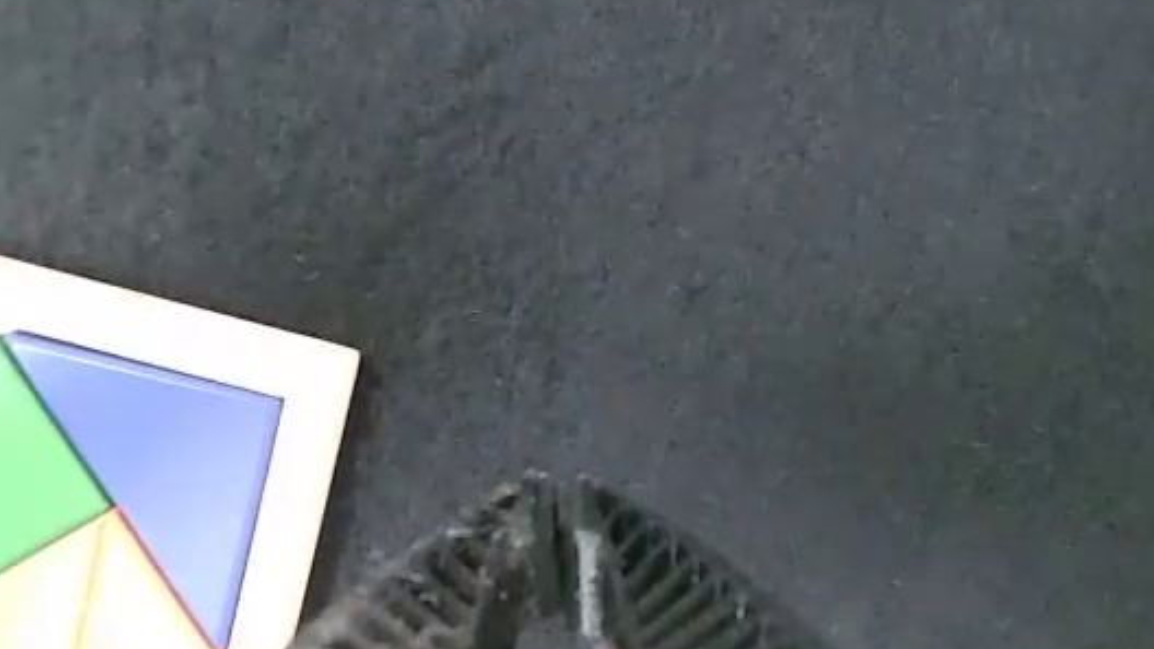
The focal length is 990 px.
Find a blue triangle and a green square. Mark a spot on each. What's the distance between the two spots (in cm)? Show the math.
Blue triangle: pixel (175, 444), depth ≈ 17.6 cm
Green square: pixel (9, 484), depth ≈ 17.3 cm
Offset in the image plane ≈ 2.9 cm
Depth offset = 17.6 - 17.3 = 0.3 cm
Distance = sqrt(offset in the image plane^2 + depth offset^2) = sqrt(2.9^2 + 0.3^2) = 2.9 cm
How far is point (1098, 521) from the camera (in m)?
0.198
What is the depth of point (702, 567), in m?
0.112
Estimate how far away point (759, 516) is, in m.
0.192
